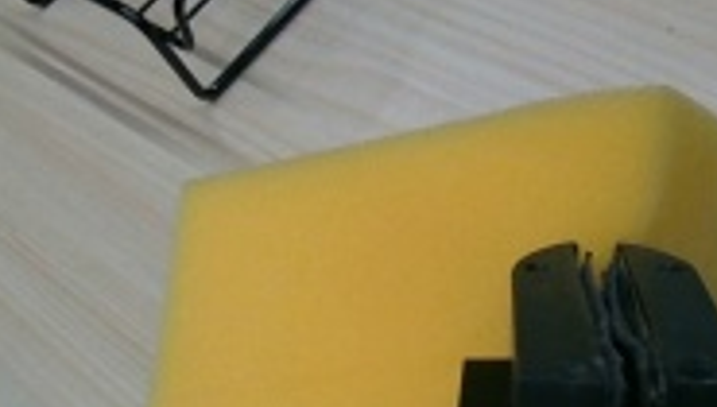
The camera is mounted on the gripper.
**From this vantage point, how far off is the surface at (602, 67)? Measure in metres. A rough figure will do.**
Around 0.27 metres

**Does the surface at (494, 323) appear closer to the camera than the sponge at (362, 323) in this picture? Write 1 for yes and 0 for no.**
1

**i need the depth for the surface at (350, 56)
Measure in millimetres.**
Around 309 millimetres

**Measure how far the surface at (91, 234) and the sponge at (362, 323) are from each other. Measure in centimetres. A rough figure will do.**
Around 18 centimetres

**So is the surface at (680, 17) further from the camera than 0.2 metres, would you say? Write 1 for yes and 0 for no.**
1

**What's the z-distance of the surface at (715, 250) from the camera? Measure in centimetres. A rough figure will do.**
Around 13 centimetres

